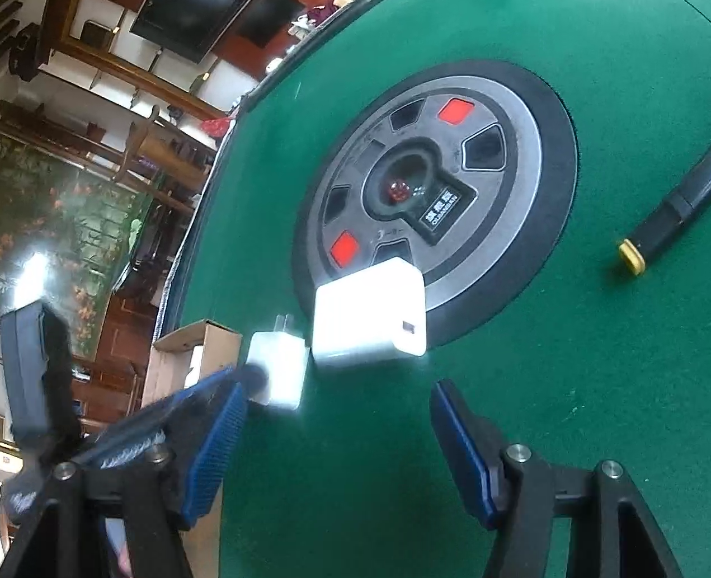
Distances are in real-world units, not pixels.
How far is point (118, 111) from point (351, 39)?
122.19 inches

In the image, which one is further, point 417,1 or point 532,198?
point 417,1

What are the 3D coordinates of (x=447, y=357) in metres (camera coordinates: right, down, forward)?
(0.042, 0.031, 0.150)

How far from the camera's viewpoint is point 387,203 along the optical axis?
0.699 feet

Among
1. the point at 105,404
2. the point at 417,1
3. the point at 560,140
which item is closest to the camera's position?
the point at 560,140

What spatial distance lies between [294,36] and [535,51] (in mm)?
2374

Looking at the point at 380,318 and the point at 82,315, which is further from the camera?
the point at 82,315

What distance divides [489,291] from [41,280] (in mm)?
3227

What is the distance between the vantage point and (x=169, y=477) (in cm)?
6.3

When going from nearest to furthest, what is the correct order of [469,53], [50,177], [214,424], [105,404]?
[214,424], [469,53], [105,404], [50,177]

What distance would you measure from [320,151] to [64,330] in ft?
0.849

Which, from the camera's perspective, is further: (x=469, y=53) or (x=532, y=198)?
(x=469, y=53)

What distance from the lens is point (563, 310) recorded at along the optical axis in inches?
4.67

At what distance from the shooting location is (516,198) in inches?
5.86

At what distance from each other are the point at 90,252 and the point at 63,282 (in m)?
0.371

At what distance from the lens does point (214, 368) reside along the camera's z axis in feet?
0.850

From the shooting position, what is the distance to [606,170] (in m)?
0.118

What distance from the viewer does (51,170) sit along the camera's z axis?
210.2cm

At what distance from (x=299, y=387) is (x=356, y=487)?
0.240 ft

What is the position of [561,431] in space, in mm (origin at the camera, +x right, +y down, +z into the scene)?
(76, 52, 103)

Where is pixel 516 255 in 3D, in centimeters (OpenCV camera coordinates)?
(7.1, -1.5, 14.1)

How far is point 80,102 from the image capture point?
2.056 meters

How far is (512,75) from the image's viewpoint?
0.559ft
